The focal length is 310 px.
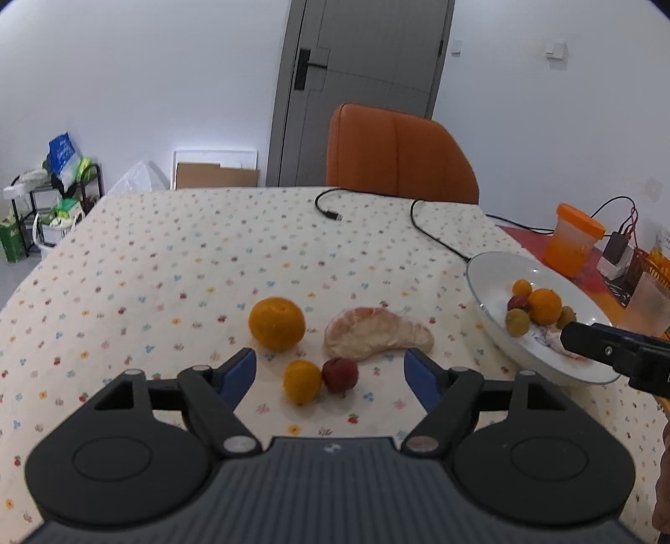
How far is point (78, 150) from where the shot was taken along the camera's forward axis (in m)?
1.221

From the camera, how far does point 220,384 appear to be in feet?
0.337

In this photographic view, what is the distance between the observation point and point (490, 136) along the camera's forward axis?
3.806 ft

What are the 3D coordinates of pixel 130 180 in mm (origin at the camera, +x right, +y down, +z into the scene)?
(-1004, -487, 1249)

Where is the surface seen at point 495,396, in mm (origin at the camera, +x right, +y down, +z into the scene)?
(52, 37, 85)

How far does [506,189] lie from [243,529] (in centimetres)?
135.7

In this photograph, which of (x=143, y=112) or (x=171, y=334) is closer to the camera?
(x=171, y=334)

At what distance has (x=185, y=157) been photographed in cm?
143.3

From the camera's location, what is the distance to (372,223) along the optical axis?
432 mm

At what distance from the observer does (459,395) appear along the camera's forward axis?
3.19 inches

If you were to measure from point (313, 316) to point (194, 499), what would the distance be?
21.5 cm

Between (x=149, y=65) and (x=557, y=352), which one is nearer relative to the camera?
(x=557, y=352)

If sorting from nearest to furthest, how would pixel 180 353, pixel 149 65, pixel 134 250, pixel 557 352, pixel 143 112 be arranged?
pixel 180 353, pixel 557 352, pixel 134 250, pixel 149 65, pixel 143 112

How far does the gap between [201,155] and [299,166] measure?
54.1 centimetres

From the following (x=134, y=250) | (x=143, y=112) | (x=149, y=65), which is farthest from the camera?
(x=143, y=112)

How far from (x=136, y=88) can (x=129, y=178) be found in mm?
498

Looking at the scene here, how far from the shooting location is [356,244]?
1.204 ft

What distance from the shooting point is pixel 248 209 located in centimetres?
41.0

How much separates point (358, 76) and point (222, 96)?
71.6cm

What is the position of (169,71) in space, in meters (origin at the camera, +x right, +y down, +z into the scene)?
(-0.833, -1.054, 1.162)

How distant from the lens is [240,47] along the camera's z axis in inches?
47.00

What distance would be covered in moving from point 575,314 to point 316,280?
0.295 m

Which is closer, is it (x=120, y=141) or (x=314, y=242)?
(x=314, y=242)
